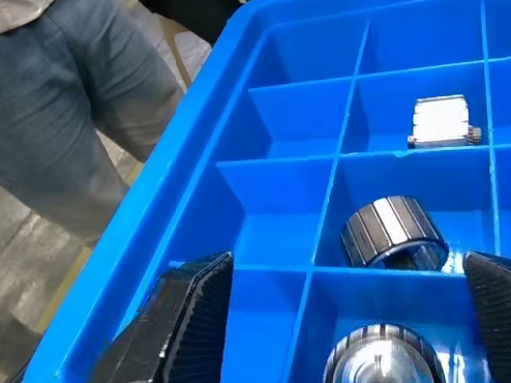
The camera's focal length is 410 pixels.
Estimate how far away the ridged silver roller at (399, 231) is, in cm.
14.4
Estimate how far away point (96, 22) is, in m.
0.608
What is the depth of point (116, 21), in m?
0.646
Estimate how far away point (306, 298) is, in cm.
12.7
